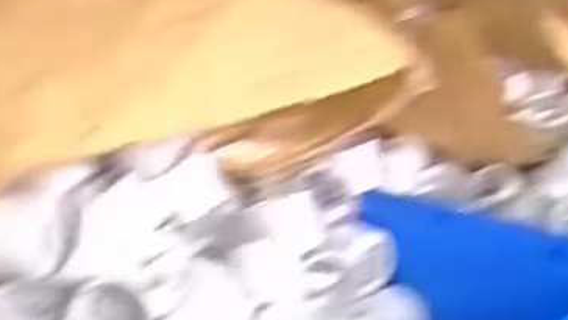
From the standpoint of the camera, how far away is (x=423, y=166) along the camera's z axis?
0.967 metres

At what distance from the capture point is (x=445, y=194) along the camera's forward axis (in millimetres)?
971

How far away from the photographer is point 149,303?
648mm

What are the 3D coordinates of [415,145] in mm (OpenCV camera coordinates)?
(134, -14, 965)

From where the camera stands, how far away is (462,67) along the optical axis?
3.137 feet

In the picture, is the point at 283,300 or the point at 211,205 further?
the point at 211,205

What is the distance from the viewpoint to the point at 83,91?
0.674 m

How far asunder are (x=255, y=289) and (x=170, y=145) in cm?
13.5

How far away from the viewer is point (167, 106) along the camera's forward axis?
0.692 m

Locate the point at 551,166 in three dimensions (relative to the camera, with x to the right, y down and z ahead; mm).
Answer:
(271, 6, 968)

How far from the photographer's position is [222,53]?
0.715m

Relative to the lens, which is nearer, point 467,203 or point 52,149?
point 52,149

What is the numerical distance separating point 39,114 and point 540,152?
532 millimetres

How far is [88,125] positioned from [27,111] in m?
0.044

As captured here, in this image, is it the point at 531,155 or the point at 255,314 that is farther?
the point at 531,155

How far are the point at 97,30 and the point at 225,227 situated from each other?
0.197 meters

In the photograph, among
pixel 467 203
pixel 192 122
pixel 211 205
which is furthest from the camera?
pixel 467 203

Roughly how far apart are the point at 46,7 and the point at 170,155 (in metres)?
0.153

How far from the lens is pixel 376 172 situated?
0.890 meters

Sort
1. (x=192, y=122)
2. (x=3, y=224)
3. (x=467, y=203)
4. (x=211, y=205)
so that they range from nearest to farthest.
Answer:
1. (x=3, y=224)
2. (x=192, y=122)
3. (x=211, y=205)
4. (x=467, y=203)

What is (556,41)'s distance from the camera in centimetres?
105.1

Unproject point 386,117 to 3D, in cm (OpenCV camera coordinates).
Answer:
(9.3, -3.9, 86.4)

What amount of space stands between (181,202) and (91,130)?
0.126m
